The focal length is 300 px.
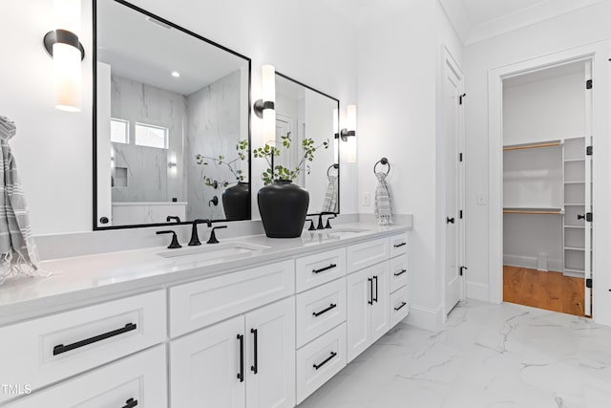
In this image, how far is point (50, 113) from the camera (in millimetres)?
1142

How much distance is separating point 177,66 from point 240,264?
1114 millimetres

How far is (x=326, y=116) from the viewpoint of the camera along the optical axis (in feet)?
8.20

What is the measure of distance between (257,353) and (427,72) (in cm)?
234

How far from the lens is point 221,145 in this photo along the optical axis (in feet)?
5.67

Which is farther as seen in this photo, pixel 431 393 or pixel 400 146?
pixel 400 146

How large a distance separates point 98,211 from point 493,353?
2.48 meters

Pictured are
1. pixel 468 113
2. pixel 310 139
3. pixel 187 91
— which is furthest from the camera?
pixel 468 113

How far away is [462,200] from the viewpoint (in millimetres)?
3078

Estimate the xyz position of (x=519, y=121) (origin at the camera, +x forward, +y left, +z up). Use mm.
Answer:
(4352, -3111, 1192)

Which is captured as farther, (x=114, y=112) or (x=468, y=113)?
(x=468, y=113)

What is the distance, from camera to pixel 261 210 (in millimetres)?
1737

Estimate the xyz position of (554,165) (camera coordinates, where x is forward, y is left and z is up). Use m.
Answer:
(4.16, -3.45, 0.53)

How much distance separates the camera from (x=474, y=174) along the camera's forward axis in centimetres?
309

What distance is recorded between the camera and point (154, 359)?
0.89 m

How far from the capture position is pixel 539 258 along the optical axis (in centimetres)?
427

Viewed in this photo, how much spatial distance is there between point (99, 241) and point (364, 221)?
2.06 m

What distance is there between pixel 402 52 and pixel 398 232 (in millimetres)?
1524

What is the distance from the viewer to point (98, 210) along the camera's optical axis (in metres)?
1.27

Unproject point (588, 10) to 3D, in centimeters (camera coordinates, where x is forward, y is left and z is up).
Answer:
(254, -239, 164)

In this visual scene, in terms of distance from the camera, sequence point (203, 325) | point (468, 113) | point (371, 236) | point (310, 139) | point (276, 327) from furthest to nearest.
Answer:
point (468, 113)
point (310, 139)
point (371, 236)
point (276, 327)
point (203, 325)

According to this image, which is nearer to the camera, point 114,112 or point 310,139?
point 114,112

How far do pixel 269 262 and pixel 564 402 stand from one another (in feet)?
5.55
